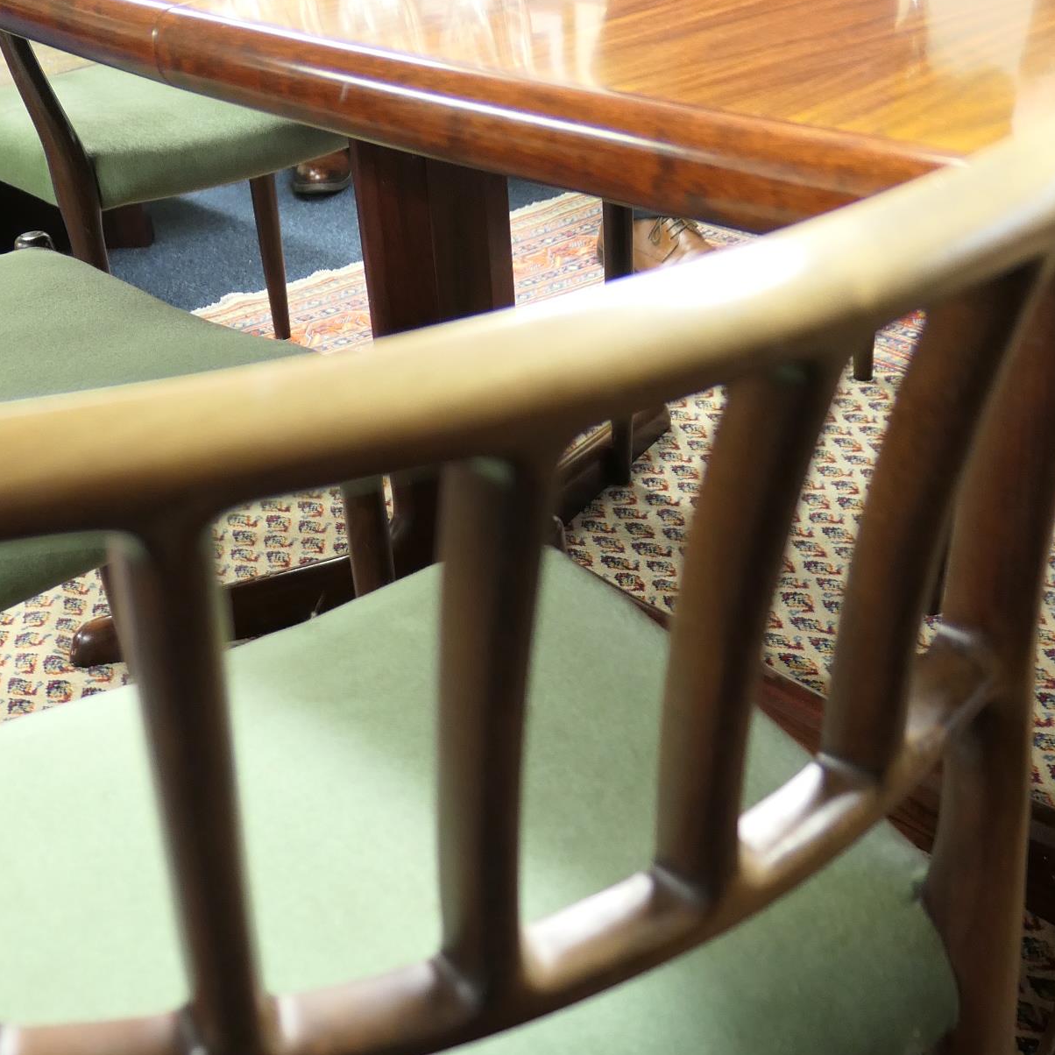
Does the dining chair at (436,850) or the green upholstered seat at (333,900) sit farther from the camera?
The green upholstered seat.
